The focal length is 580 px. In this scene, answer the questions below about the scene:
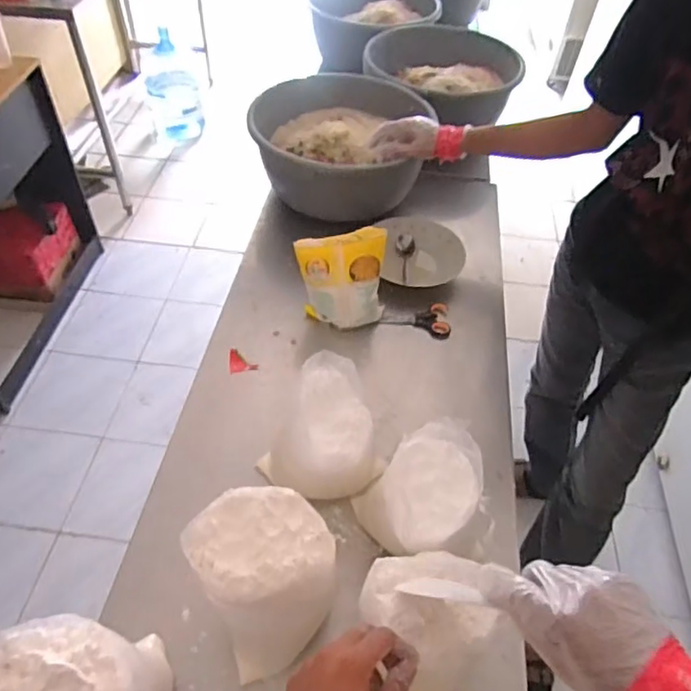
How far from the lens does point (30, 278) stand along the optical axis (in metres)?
2.012

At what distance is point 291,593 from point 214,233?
2167mm

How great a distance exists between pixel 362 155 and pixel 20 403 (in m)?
1.404

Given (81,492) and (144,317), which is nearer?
(81,492)

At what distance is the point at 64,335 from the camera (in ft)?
6.805

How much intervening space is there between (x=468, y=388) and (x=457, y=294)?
0.746 ft

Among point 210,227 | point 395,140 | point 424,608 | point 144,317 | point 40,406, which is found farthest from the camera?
point 210,227

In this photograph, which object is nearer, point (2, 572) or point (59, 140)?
point (2, 572)

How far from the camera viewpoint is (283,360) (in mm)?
951

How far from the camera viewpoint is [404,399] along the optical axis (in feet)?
3.054

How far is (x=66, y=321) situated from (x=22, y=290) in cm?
17.3

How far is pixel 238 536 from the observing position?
0.567m

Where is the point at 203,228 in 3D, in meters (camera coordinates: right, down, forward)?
(-0.626, -0.518, 2.576)

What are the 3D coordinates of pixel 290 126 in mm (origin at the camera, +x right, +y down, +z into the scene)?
(-122, -486, 1291)

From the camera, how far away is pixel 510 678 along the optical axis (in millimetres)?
658

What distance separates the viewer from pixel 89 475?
1697 mm

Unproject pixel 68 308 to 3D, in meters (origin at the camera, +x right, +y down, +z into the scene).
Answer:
(-0.999, -0.134, 2.102)

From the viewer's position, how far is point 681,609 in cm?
150.9

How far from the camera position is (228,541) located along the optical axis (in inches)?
22.20

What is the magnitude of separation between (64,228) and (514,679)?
2.050 m

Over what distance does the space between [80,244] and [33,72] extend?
2.080 feet

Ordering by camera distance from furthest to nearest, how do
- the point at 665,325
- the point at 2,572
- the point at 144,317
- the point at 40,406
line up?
the point at 144,317 > the point at 40,406 > the point at 2,572 > the point at 665,325

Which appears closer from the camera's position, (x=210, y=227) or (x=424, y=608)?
(x=424, y=608)
